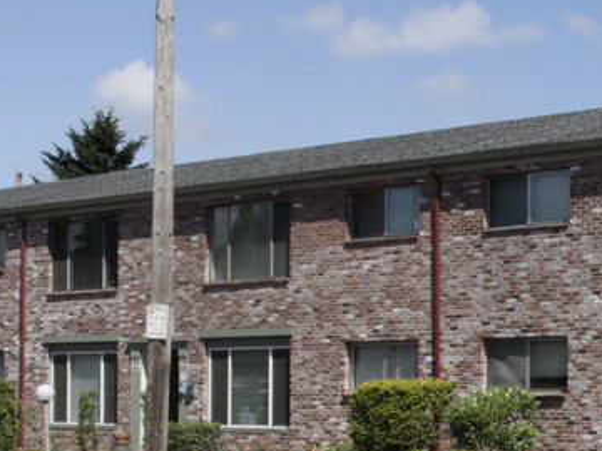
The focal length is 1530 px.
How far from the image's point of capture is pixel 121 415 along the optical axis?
3349cm

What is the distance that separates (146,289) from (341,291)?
218 inches

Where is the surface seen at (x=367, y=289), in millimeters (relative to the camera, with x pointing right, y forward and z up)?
(1238, 28886, -1200)

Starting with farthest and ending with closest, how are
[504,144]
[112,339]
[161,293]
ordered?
1. [112,339]
2. [504,144]
3. [161,293]

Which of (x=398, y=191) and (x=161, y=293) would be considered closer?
(x=161, y=293)

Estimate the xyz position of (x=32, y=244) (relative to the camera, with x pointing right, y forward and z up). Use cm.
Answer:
(-585, 3636, -46)

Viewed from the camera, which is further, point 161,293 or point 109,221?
point 109,221

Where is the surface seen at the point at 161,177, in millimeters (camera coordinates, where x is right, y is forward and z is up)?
(-1908, 22659, 664)

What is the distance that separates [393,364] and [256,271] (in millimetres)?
4180

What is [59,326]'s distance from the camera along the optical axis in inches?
1392

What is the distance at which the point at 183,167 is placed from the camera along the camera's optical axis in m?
35.6

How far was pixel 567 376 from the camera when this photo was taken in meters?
25.5

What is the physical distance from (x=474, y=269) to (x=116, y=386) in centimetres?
1002

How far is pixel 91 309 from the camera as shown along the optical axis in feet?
114

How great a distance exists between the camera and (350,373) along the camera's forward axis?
29263 mm

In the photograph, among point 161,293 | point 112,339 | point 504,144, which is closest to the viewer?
point 161,293

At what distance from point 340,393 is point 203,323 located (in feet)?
13.3

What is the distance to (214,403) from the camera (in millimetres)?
31795

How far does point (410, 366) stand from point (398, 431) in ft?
8.77

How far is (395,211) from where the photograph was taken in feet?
94.1

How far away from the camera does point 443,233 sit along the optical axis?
2766 cm

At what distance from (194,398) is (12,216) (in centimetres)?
727

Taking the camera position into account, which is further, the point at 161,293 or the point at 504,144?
the point at 504,144
